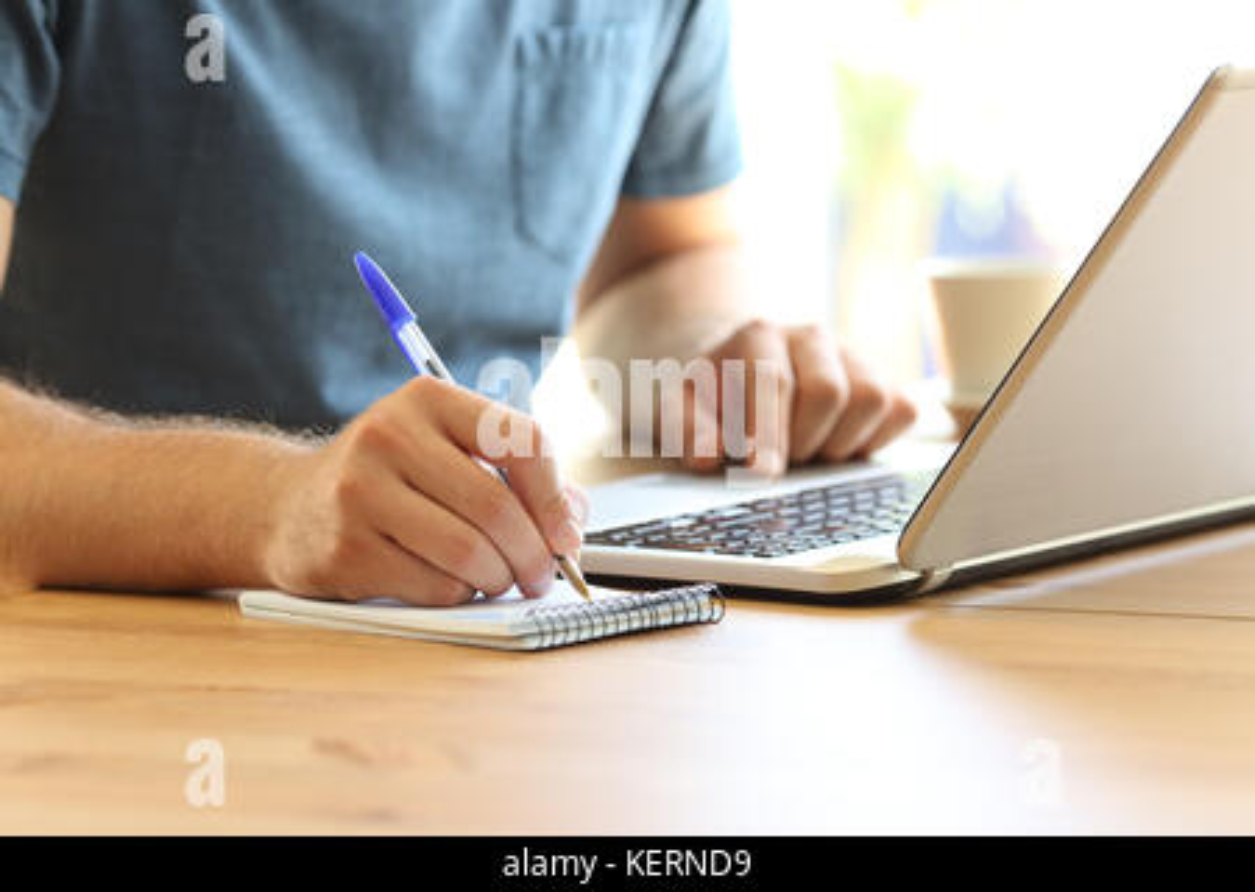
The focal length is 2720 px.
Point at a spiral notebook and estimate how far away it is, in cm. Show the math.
Pixel: (503, 614)
Edge pixels: (246, 614), (720, 614)
Size in pixels = 720 - 246 = 474 px
True size ≈ 15.2 cm
Distance from the camera = focal length × true size / size in pixels = 2720 × 15.2 / 474 = 87.2 cm
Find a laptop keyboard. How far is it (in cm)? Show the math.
Pixel: (782, 519)
Edge pixels: (589, 542), (921, 497)
Size in pixels = √((921 - 589)² + (542 - 497)²) = 335 px
True size ≈ 12.6 cm
Distance from the camera = focal length × true size / size in pixels = 2720 × 12.6 / 335 = 102.3 cm
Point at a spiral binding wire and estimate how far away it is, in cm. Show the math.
Pixel: (626, 614)
Edge pixels: (536, 628), (720, 600)
Size in pixels = √((720 - 536)² + (628 - 600)²) = 186 px
True size ≈ 6.0 cm
Distance from the camera = focal length × true size / size in pixels = 2720 × 6.0 / 186 = 87.7 cm
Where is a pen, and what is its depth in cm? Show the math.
Pixel: (430, 363)
Edge pixels: (355, 255), (589, 600)
Size in pixels = √((589 - 355)² + (600 - 255)²) = 417 px
True size ≈ 14.6 cm
Distance from the camera = focal length × true size / size in pixels = 2720 × 14.6 / 417 = 95.2 cm
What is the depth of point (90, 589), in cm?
97.5
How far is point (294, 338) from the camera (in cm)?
129.5
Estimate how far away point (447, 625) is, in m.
0.87
